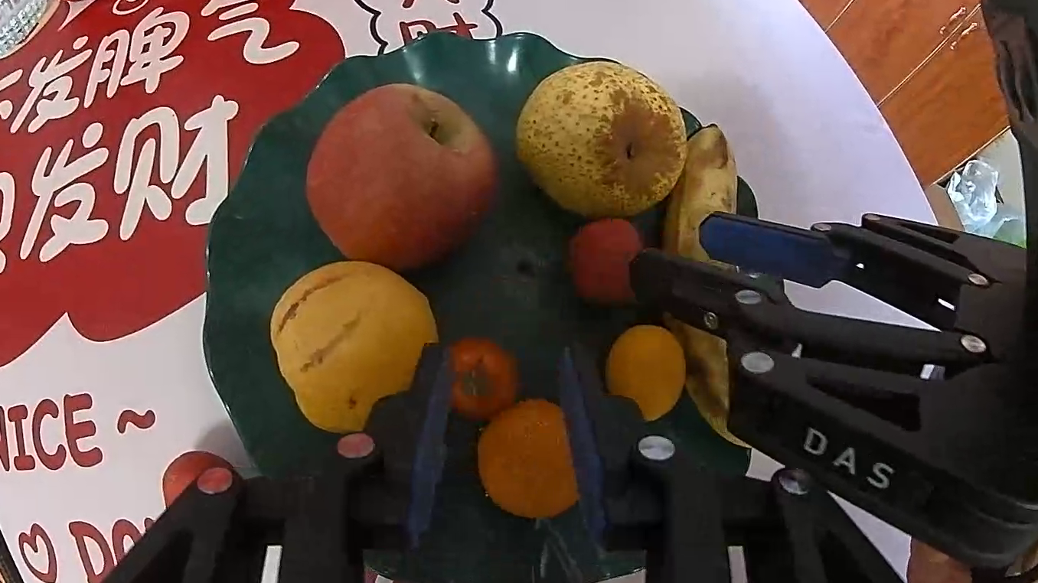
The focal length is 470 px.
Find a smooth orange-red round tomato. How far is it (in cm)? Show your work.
Position in the image: (485, 369)
Edge pixels: (483, 339), (485, 419)
Size in pixels = √((485 - 483)² + (419 - 339)²) = 80 px
True size ≈ 2.6 cm
Distance from the camera = focal length × true size / size in pixels = 470 × 2.6 / 80 = 15.3 cm
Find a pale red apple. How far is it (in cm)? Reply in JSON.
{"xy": [400, 179], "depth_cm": 13.9}
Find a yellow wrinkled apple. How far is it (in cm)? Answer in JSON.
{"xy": [349, 330], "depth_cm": 12.0}
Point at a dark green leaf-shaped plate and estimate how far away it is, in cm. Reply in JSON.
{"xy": [507, 289], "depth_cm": 18.4}
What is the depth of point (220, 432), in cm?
14.6
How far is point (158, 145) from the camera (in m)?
0.186
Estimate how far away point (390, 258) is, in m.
0.147
